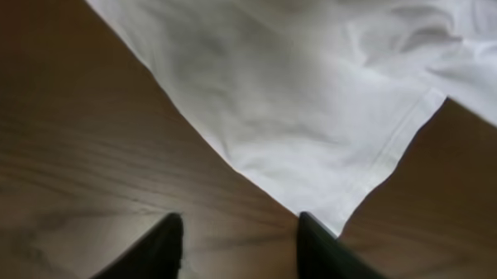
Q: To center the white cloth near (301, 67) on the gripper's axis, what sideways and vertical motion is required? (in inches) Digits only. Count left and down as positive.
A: [-2.0, -1.0]
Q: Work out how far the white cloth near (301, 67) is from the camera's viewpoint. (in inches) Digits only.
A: 8.1
